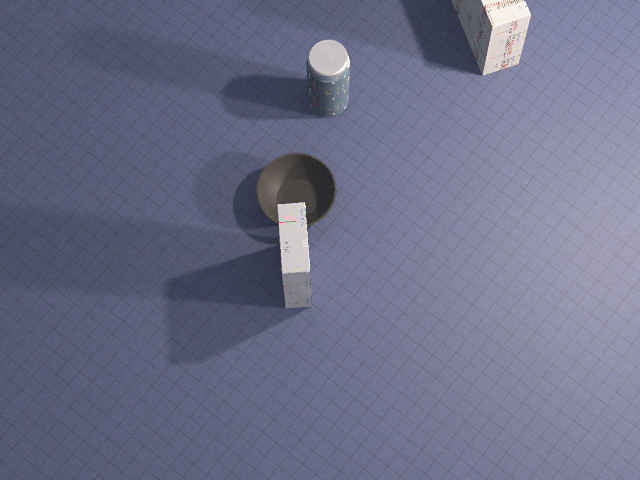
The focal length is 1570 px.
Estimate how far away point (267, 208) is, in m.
2.314
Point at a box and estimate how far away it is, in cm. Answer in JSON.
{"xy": [294, 255], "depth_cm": 213.5}
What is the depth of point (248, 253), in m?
2.317
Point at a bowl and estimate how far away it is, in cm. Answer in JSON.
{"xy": [297, 186], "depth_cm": 234.5}
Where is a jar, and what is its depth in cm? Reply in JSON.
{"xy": [328, 78], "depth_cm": 225.2}
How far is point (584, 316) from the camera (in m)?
2.280
